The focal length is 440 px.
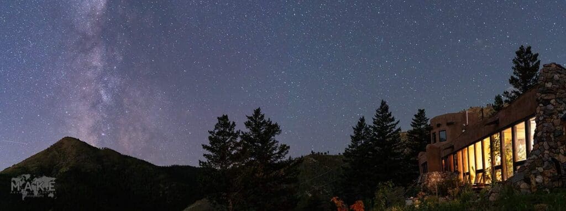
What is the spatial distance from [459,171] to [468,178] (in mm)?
1901

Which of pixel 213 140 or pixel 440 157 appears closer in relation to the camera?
pixel 440 157

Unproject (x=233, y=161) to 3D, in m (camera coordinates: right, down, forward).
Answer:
(-4.11, 4.64, 36.62)

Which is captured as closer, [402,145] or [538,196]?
[538,196]

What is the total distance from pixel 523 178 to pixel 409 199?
6.06 m

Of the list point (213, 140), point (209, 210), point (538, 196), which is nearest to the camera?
point (538, 196)

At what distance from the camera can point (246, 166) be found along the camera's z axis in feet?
120

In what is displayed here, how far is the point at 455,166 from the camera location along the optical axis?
76.3 ft

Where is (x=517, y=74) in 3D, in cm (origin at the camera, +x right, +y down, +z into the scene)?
(1977, -261, 3712)

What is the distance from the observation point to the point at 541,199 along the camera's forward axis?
33.7 feet

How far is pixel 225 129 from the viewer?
3725 cm

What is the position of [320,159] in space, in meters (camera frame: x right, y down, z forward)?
(6.22, 8.94, 73.44)

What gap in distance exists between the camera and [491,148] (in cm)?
1780

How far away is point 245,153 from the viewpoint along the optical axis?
3716 cm

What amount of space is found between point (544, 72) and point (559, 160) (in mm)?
2603

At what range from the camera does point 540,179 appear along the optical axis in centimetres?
1181

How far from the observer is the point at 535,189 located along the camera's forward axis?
38.3 feet

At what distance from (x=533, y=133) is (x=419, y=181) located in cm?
1185

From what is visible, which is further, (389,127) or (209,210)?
(209,210)

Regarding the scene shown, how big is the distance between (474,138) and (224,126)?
22.1 metres

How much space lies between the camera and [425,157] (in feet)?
92.4

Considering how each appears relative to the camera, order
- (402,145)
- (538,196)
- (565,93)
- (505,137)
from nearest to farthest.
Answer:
(538,196) → (565,93) → (505,137) → (402,145)

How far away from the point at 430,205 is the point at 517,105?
16.2 ft
